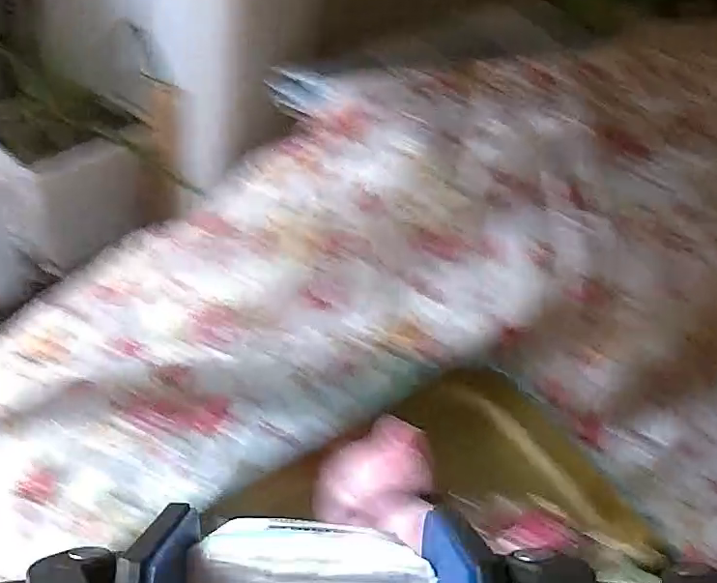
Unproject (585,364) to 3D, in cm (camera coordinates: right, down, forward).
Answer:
(13.4, 4.1, 40.9)

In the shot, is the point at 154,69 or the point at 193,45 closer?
the point at 193,45

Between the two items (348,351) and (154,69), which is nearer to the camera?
(348,351)

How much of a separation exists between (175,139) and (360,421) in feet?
0.99

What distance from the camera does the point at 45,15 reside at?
706mm

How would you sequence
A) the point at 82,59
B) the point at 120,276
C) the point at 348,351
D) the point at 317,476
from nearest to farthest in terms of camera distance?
the point at 317,476 < the point at 348,351 < the point at 120,276 < the point at 82,59

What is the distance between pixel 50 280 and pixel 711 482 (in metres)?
0.56

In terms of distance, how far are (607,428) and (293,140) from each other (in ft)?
0.85

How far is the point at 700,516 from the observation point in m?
0.37

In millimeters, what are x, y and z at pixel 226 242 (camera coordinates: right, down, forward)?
(-79, -30, 431)

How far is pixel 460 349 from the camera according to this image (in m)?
0.39

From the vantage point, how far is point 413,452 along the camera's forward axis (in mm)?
329

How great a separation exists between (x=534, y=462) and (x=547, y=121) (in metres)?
0.22

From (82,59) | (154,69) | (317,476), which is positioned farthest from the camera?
(82,59)

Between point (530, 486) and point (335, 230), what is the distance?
7.12 inches

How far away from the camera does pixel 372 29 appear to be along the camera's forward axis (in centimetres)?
55.3

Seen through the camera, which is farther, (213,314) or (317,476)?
(213,314)

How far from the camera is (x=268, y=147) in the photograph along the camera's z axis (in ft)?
1.72

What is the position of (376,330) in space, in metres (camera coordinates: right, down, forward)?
(0.010, 0.022, 0.406)

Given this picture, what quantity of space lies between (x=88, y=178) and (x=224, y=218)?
0.613ft

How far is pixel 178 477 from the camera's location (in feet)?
1.16

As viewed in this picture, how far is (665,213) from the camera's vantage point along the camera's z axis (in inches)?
17.24

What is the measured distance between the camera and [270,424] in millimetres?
383
